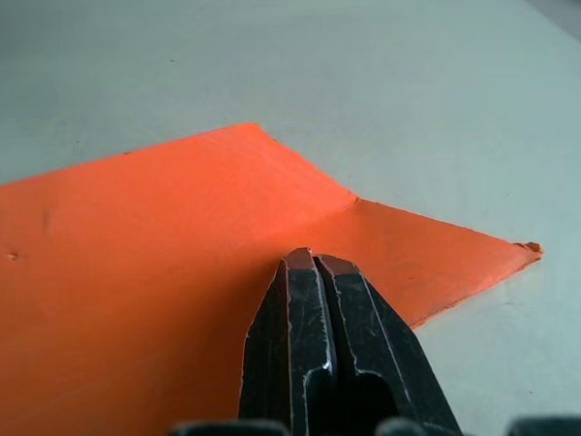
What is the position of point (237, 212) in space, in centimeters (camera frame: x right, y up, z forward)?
(-1.6, 0.2, 11.6)

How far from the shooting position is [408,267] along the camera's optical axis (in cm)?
10.8

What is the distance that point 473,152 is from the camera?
0.145m

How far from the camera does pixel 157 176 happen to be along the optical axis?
0.399ft

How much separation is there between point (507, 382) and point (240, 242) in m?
0.079

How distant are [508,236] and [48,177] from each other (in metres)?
0.149

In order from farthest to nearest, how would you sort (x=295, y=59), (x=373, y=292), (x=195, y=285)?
(x=295, y=59), (x=195, y=285), (x=373, y=292)

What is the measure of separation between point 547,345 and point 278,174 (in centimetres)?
9.3

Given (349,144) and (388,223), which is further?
(349,144)

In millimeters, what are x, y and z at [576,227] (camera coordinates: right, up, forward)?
(96, -3, 125)

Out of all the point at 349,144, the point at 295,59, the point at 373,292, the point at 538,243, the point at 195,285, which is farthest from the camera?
the point at 295,59

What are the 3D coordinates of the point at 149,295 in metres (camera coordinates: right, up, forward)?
(-0.036, -0.020, 0.096)

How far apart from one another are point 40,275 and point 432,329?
104mm

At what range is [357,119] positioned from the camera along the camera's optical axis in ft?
0.502

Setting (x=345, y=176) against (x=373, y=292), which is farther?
(x=345, y=176)

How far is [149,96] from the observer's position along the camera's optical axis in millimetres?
151

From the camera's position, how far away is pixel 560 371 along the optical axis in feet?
0.320

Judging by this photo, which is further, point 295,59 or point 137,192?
point 295,59

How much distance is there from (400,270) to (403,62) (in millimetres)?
117

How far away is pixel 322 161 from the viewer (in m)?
0.137

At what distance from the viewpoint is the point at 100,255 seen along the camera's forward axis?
0.102 m

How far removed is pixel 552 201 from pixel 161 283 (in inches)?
5.20

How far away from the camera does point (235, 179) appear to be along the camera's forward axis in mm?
125
